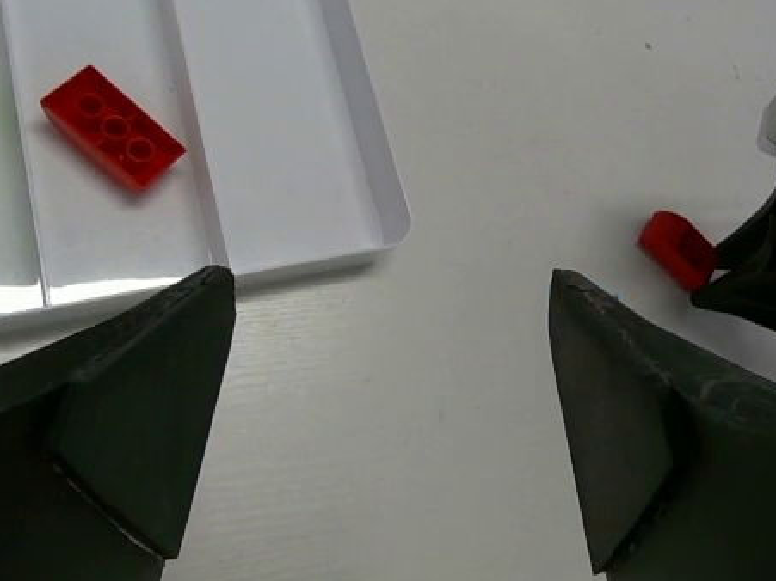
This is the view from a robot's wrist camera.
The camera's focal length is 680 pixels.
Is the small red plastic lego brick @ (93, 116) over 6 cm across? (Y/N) N
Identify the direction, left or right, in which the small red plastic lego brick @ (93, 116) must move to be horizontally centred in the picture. right
